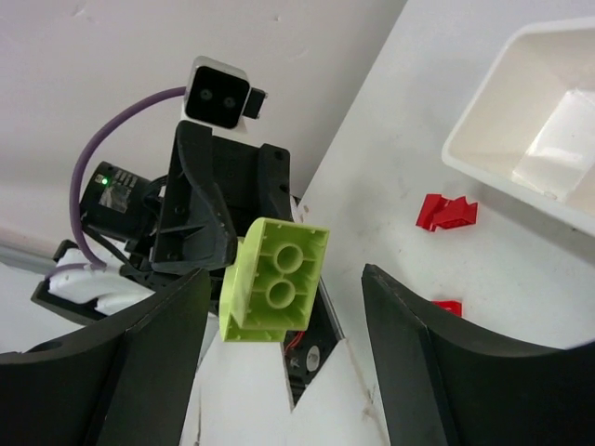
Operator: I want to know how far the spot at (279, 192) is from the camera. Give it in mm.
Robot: 246 millimetres
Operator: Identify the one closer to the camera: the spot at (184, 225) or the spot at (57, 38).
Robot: The spot at (184, 225)
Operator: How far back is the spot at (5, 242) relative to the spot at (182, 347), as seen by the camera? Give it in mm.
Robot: 585 millimetres
